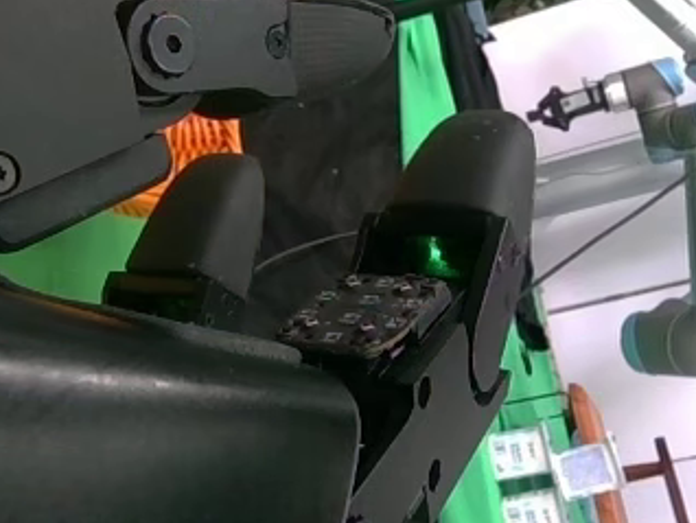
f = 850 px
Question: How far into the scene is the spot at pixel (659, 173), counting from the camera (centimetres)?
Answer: 171.1 cm

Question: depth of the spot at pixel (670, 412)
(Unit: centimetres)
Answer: 196.3 cm

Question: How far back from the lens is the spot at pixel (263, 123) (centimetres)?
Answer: 99.4 cm

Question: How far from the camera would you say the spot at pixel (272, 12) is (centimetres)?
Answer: 10.2 cm

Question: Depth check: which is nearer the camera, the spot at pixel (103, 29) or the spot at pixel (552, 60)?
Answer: the spot at pixel (103, 29)

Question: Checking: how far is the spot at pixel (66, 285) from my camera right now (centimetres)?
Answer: 39.5 cm

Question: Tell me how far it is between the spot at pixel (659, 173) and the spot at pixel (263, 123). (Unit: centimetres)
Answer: 102.6 cm

